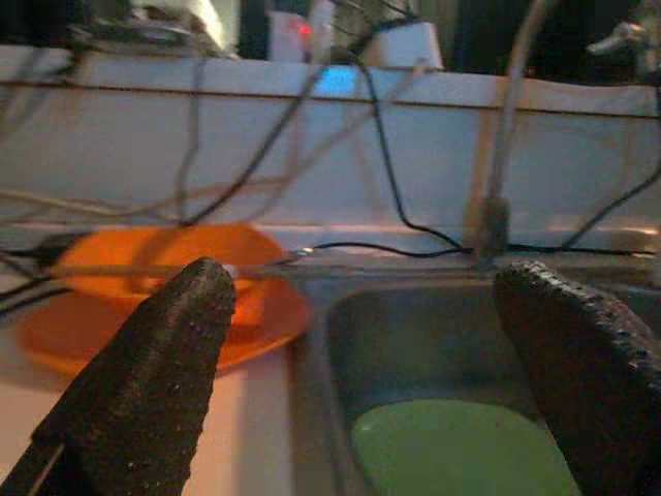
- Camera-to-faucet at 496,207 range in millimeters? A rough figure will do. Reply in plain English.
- The faucet at 496,207 lies at roughly 503 millimetres from the camera.
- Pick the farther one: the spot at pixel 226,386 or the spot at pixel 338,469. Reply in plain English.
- From the camera's viewpoint, the farther of the spot at pixel 226,386 and the spot at pixel 338,469 is the spot at pixel 226,386.
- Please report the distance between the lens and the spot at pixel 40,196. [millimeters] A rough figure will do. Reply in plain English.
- The camera is separated from the spot at pixel 40,196 by 486 millimetres.
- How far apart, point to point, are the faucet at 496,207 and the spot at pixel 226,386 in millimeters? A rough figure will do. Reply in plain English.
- distance from the faucet at 496,207 to the spot at pixel 226,386 is roughly 371 millimetres
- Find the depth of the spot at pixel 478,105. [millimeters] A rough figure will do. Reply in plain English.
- The spot at pixel 478,105 lies at roughly 516 millimetres from the camera.
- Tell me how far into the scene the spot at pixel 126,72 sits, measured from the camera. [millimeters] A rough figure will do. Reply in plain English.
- In this image, the depth of the spot at pixel 126,72 is roughly 458 millimetres.
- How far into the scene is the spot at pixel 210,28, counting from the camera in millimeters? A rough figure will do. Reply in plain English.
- In camera coordinates, the spot at pixel 210,28 has a depth of 482 millimetres.
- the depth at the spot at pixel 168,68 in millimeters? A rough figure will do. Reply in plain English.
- Along the camera's viewing axis, the spot at pixel 168,68 is 462 millimetres out.
